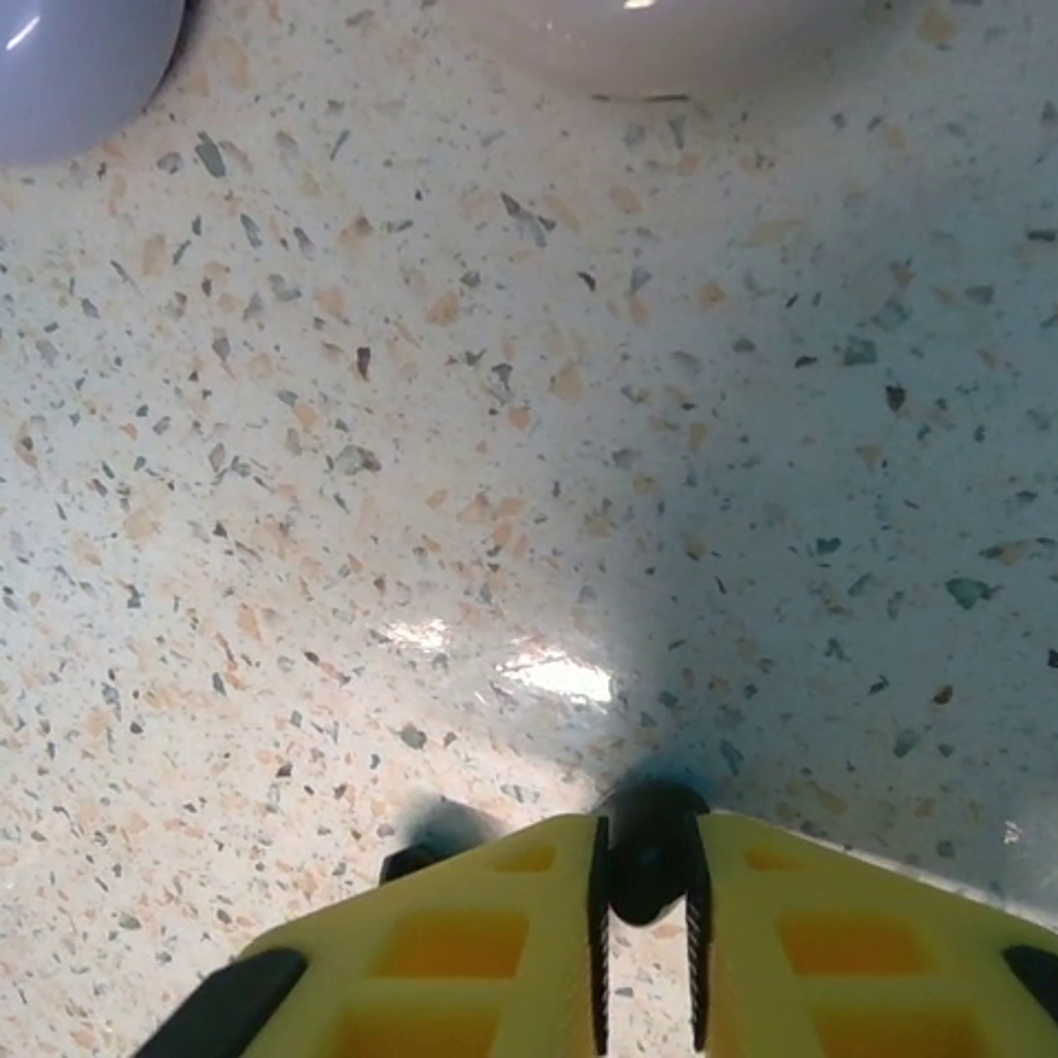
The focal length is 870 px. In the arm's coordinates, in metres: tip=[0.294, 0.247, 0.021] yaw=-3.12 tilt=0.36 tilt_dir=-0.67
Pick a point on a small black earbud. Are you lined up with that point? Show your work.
Small black earbud: at (649, 847)
Where the gripper would land: (654, 845)
Error right in the picture ≈ -0.001 m
Error up in the picture ≈ 0.000 m
Picture right, in the arm's axes = (cos(yaw), sin(yaw)) = (cos(-3.12), sin(-3.12)) = (-1.000, -0.022)
Picture up, in the arm's axes = (-sin(yaw), cos(yaw)) = (0.022, -1.000)
Move = error right × picture right + error up × picture up = -0.001 × (-1.000, -0.022) + 0.000 × (0.022, -1.000) = (0.001, 0.000) m
Target = tip + move = (0.294, 0.247) + (0.001, 0.000) = (0.295, 0.247) m
Distance to move = √(0.001² + 0.000²) = 0.001 m
Lined up (within 0.02 m)? 0.001 < 0.02, so yes
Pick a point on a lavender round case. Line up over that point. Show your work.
Lavender round case: at (16, 69)
Where the gripper would land: (654, 845)
Error right in the picture ≈ -0.063 m
Error up in the picture ≈ 0.081 m
Picture right, in the arm's axes = (cos(yaw), sin(yaw)) = (cos(-3.12), sin(-3.12)) = (-1.000, -0.022)
Picture up, in the arm's axes = (-sin(yaw), cos(yaw)) = (0.022, -1.000)
Move = error right × picture right + error up × picture up = -0.063 × (-1.000, -0.022) + 0.081 × (0.022, -1.000) = (0.065, -0.080) m
Target = tip + move = (0.294, 0.247) + (0.065, -0.080) = (0.359, 0.167) m
Distance to move = √(0.065² + (-0.080)²) = 0.103 m
Lined up already (within 0.02 m)? 0.103 ≥ 0.02, so no
